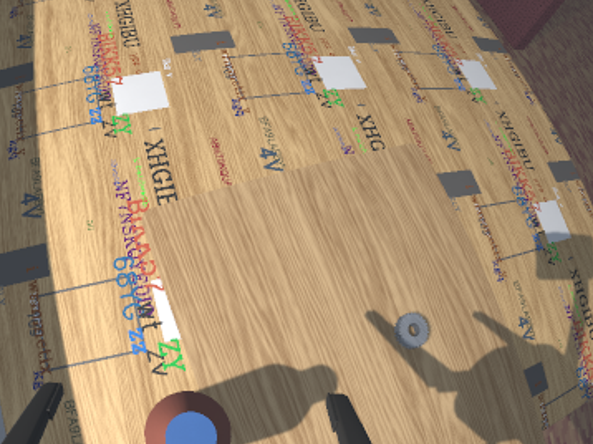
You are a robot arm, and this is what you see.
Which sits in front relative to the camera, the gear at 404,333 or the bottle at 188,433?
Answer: the bottle
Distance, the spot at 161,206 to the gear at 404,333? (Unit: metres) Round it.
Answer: 0.28 m
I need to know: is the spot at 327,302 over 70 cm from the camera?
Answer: no
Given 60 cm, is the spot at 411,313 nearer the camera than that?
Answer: yes
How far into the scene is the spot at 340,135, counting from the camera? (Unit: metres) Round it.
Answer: 0.55 m
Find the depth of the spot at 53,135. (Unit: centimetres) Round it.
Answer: 45 cm
